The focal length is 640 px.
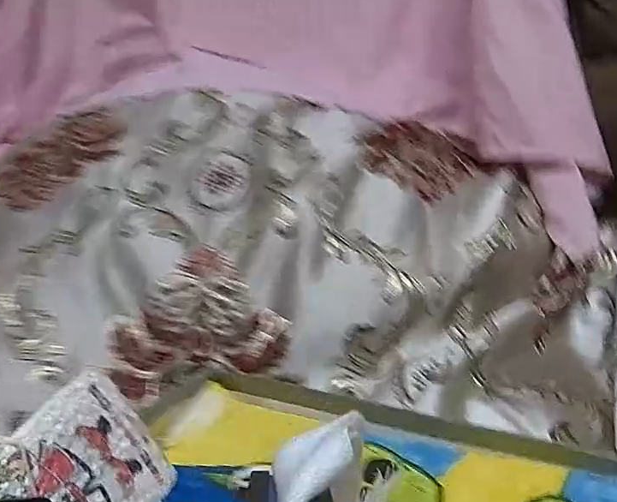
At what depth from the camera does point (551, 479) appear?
33.0 cm

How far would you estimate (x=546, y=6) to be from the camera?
1.884 feet

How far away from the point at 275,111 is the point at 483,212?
0.760ft

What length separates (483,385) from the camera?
1.444 feet

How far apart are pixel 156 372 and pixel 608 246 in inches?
16.40

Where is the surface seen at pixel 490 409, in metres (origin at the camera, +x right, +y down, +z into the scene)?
(0.125, 0.105, 0.412)

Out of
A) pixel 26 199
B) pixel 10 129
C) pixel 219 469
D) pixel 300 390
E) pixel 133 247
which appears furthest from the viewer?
pixel 10 129

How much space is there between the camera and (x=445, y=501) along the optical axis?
33.7 centimetres

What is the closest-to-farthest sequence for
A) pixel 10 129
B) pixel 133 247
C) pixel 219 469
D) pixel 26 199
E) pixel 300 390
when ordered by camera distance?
1. pixel 219 469
2. pixel 300 390
3. pixel 133 247
4. pixel 26 199
5. pixel 10 129

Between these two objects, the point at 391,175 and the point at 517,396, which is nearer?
the point at 517,396

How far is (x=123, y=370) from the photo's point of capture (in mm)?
484

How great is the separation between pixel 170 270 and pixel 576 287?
13.79 inches

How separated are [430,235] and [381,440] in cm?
18.8

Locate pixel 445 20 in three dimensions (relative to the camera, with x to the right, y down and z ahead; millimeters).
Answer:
(185, -315, 813)

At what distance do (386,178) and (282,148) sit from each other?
0.330ft

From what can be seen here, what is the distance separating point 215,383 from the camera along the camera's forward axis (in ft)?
1.53

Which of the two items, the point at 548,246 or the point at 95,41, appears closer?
the point at 548,246

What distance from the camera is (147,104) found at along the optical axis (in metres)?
0.65

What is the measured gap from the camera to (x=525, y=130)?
581 millimetres

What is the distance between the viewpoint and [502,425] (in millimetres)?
393

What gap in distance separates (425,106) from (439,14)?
0.13 metres

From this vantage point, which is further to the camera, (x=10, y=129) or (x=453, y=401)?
(x=10, y=129)

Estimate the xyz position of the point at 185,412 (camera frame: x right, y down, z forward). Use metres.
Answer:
(-0.089, 0.116, 0.445)
